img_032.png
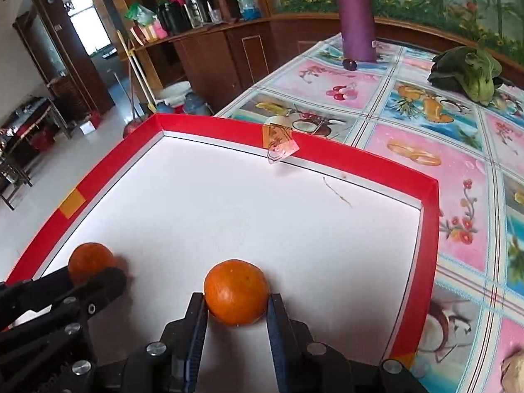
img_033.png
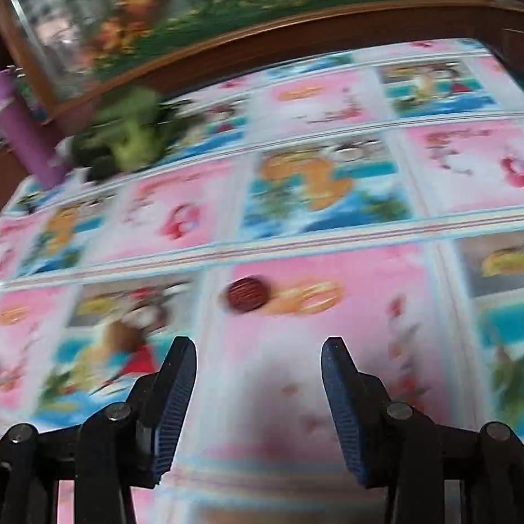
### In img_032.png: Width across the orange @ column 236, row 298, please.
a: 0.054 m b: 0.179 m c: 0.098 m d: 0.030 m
d

